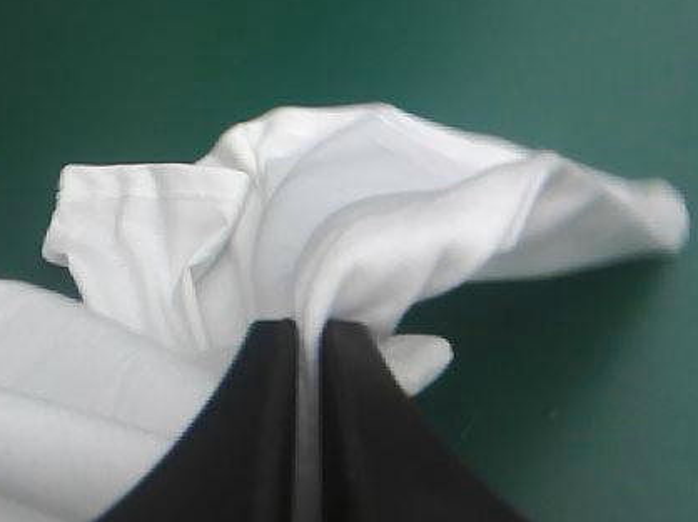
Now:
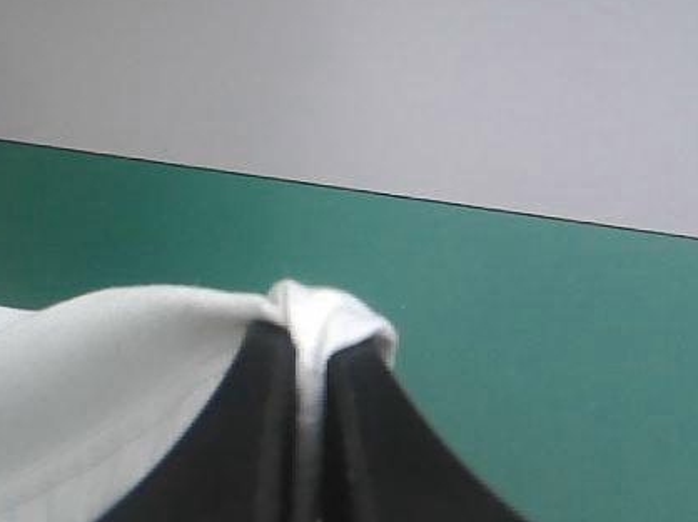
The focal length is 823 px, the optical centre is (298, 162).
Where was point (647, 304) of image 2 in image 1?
out of view
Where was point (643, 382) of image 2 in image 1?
out of view
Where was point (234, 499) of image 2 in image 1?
on the gripper
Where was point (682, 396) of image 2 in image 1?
out of view
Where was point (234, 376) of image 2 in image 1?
on the gripper
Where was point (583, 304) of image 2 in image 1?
out of view
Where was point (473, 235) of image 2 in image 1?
out of view
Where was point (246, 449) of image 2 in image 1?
on the gripper
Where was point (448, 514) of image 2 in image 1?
on the gripper
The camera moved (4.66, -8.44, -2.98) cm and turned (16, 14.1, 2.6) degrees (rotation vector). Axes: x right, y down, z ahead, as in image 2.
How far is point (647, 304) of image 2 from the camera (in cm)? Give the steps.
Match in image 1: out of view, so can't triangulate
Estimated depth: about 58.1 cm
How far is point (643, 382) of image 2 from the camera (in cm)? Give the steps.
Match in image 1: out of view, so can't triangulate
Estimated depth: about 54.0 cm
